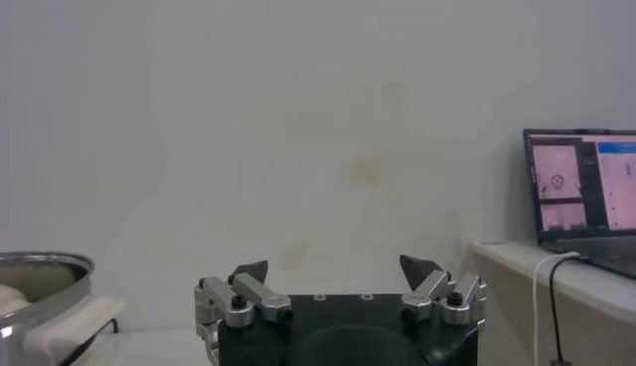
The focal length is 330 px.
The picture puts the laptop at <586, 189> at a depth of 715 millimeters.
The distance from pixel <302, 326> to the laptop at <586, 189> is 828 millimeters.
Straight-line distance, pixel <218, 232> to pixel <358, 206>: 298 millimeters.
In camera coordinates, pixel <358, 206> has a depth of 705 millimeters.
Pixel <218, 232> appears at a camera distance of 673 millimeters.
